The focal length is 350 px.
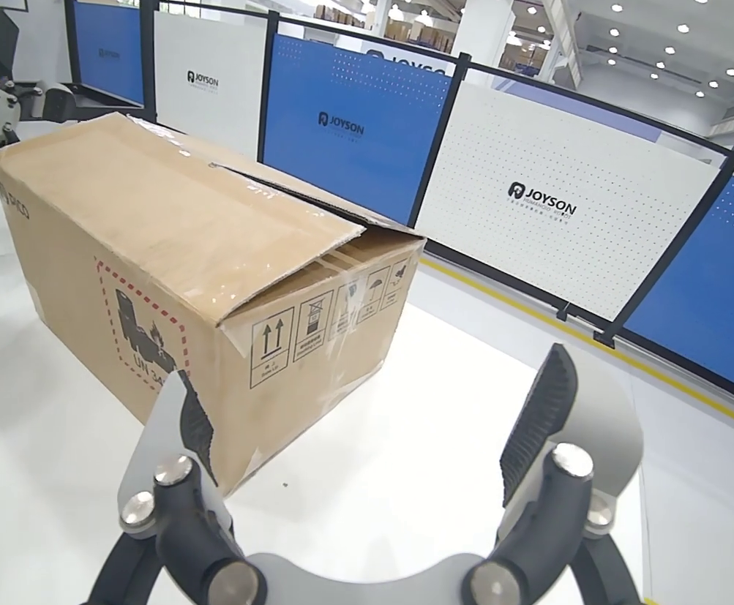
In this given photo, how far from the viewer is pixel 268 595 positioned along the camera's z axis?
0.06 metres

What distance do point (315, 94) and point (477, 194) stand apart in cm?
140.0

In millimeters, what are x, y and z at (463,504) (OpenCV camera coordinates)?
(84, 183, 297)

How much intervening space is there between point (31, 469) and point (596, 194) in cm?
249.7

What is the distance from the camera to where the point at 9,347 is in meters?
0.33

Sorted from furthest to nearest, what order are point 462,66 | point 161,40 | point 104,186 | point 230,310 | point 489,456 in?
point 161,40
point 462,66
point 489,456
point 104,186
point 230,310

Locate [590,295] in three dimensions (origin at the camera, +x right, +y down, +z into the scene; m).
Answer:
(1.425, -0.028, 2.208)

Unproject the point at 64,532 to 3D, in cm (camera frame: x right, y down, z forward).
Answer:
(-19.8, 15.0, 21.3)

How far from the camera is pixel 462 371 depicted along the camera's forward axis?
0.46 m

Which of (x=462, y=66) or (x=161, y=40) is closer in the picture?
(x=462, y=66)

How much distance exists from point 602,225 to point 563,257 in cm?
28.5

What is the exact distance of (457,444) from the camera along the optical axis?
13.92 inches

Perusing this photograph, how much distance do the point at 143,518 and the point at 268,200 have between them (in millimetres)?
219

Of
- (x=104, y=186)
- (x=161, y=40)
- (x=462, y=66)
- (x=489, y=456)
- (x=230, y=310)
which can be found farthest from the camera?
(x=161, y=40)

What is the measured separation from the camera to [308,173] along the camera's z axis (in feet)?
9.70

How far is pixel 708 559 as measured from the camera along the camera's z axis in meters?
0.98

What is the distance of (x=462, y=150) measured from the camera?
2328mm

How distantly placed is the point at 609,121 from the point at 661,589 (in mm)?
2207

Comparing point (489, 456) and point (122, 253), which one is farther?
point (489, 456)

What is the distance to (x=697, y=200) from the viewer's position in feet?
5.87

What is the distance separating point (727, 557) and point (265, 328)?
174.7 cm

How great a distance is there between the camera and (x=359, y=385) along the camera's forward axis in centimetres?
39.2
